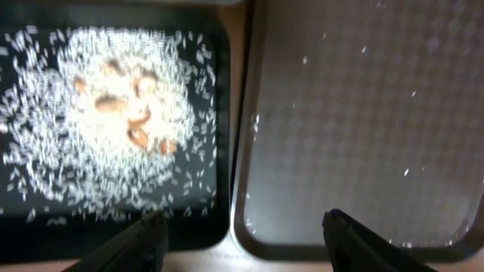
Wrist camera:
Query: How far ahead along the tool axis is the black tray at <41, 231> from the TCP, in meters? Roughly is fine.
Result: around 0.09m
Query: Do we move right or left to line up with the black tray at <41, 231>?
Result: left
